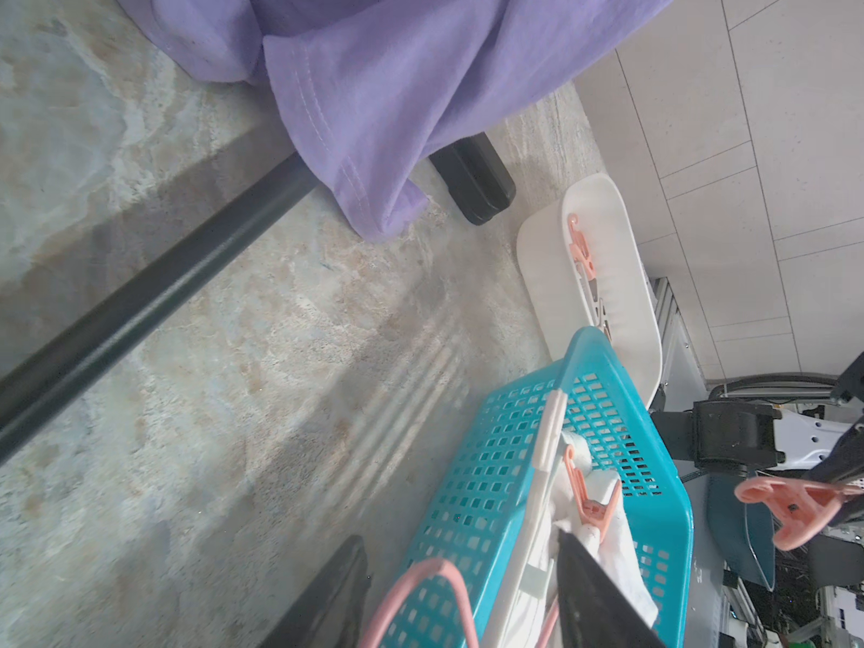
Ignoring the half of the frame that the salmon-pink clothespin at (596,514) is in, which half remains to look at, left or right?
Left.
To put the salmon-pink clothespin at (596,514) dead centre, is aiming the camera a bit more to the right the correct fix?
Yes.
